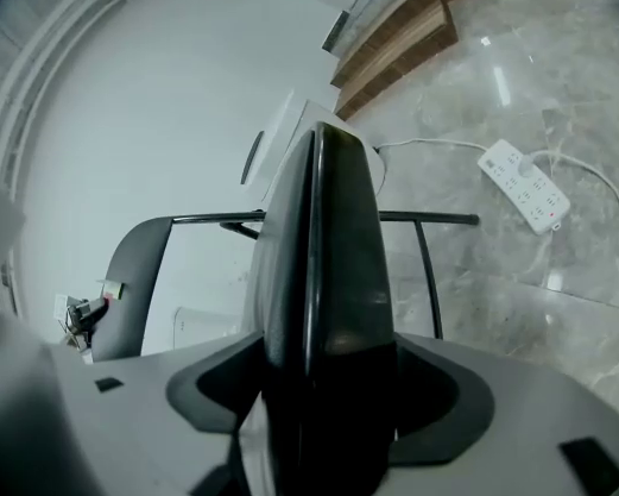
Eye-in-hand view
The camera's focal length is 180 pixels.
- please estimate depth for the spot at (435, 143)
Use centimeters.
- 47.1 centimeters.
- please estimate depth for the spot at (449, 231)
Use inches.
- 15.3 inches.
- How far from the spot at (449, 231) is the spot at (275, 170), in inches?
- 21.6 inches.
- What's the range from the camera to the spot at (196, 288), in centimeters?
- 111.8 centimeters.
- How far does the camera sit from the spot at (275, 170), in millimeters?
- 559 millimeters.
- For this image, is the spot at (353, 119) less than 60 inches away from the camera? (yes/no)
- Yes.
